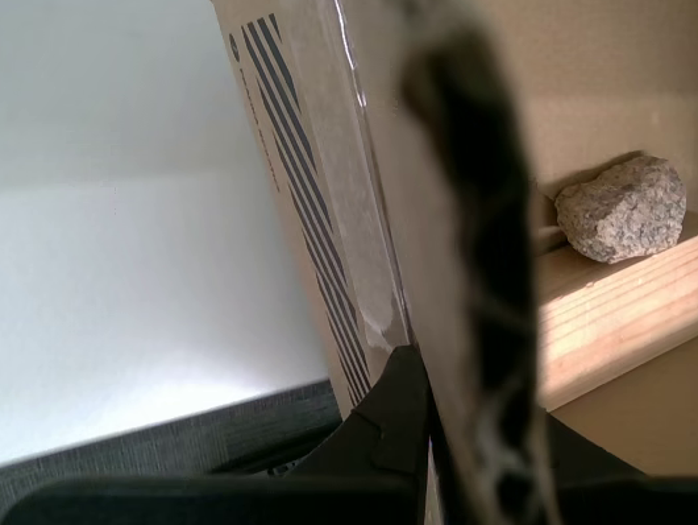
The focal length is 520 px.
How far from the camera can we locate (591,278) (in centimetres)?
21.0

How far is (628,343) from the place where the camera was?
0.232m

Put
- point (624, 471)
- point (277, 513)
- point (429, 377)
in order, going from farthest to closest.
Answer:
point (429, 377) → point (624, 471) → point (277, 513)

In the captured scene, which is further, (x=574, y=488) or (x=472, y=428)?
(x=472, y=428)

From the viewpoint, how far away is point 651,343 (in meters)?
0.238

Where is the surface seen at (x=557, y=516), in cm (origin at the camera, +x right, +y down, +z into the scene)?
(2.0, 2.4, 4.6)

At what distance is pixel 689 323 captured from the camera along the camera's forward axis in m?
0.244

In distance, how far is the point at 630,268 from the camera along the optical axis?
0.213m

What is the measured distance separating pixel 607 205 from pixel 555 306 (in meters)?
0.047

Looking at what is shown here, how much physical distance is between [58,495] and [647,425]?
9.39 inches

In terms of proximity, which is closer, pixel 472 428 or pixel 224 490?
pixel 224 490

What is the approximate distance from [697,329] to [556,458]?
0.244m

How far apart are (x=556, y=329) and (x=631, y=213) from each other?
5.6 cm

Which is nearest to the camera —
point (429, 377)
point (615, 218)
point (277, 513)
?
point (277, 513)

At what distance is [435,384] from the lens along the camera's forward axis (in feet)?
0.288

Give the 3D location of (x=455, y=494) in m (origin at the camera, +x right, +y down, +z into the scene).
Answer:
(0.018, 0.039, 0.083)

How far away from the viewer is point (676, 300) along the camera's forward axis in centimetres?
23.4

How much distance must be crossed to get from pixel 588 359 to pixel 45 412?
262 mm

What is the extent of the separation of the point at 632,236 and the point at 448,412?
161mm

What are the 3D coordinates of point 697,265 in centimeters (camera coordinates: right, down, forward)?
(16.3, 0.1, 23.0)

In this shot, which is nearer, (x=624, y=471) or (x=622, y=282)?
(x=624, y=471)

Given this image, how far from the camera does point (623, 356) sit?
234 mm

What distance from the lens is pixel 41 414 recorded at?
0.259 metres
